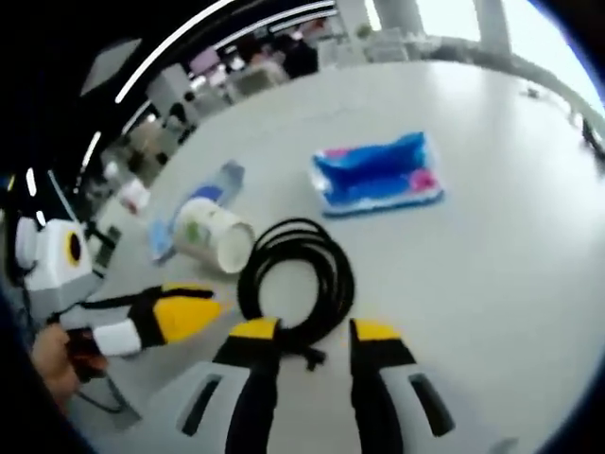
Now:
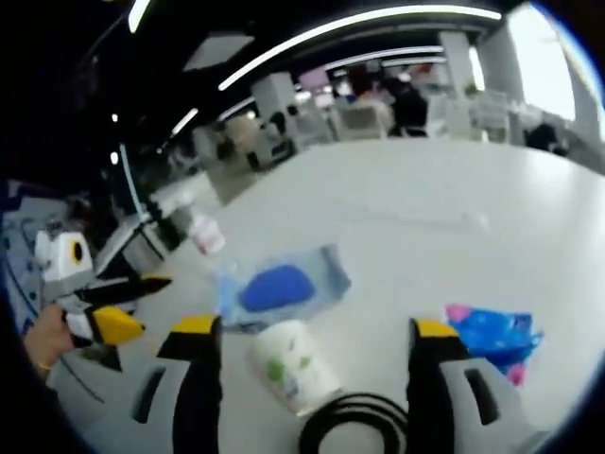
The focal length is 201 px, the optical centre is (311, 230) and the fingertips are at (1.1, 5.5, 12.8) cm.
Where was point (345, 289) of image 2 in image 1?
[242, 176]
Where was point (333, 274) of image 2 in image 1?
[233, 174]
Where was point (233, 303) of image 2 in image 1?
[164, 236]
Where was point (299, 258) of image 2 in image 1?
[208, 181]
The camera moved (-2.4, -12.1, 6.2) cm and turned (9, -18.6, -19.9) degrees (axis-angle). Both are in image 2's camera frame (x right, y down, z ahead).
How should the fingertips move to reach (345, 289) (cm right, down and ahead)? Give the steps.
Same point in image 1: (242, 176)
Lens distortion: too large to triangulate
Depth by eye ~ 23.8 cm
Right of the camera ~ 4.2 cm
Down from the camera ~ 7.3 cm
Offset = (right, down, depth) - fingertips = (4.2, 7.3, 23.8) - (1.1, 5.5, 12.8) = (3.1, 1.8, 11.0) cm
Is that point where the fingertips would close? no
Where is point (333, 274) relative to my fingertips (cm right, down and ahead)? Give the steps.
Same point in image 1: (233, 174)
Lens distortion: too large to triangulate
Depth by eye ~ 26.5 cm
Right of the camera = (x - centre x) * depth / focal length = (333 - 311) * 26.5 / 201 = 2.9 cm
Down from the camera = (y - centre y) * depth / focal length = (274 - 230) * 26.5 / 201 = 5.8 cm
Offset = (right, down, depth) - fingertips = (2.9, 5.8, 26.5) - (1.1, 5.5, 12.8) = (1.8, 0.3, 13.7) cm
Is that point where the fingertips would close? no
